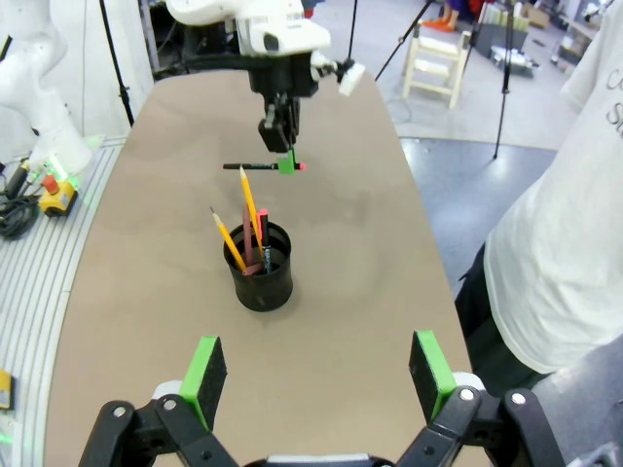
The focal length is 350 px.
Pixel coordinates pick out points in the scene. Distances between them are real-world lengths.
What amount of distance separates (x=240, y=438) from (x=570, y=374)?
65.71 inches

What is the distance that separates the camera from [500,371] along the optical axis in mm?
638

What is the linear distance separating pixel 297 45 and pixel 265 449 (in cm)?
46.8

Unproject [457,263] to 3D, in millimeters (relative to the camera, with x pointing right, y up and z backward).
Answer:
(739, -95, -1671)

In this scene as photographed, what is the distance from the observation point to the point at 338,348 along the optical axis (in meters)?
0.452

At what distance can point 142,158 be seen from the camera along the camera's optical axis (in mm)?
665

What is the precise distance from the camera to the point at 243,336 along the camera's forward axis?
0.457 metres

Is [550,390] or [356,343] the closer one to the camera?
[356,343]

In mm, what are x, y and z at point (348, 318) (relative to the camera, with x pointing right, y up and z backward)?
(54, -102, -477)

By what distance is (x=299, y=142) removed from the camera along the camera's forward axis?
695mm

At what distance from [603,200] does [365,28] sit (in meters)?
3.900

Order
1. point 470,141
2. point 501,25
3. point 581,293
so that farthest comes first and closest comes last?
1. point 501,25
2. point 470,141
3. point 581,293

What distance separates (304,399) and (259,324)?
0.119 m

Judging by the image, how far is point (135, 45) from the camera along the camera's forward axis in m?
1.591

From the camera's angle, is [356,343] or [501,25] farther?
[501,25]

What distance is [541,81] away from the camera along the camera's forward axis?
317.5cm

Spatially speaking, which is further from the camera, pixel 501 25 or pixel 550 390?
pixel 501 25

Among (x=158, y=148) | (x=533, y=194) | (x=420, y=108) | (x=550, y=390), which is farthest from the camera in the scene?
(x=420, y=108)

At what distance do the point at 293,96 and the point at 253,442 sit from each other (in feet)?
1.436

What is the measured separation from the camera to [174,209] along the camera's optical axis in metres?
0.584

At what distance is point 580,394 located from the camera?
122.0 centimetres

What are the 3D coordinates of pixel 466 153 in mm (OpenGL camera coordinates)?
(1075, 625, -2205)

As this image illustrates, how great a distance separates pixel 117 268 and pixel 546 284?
0.688m
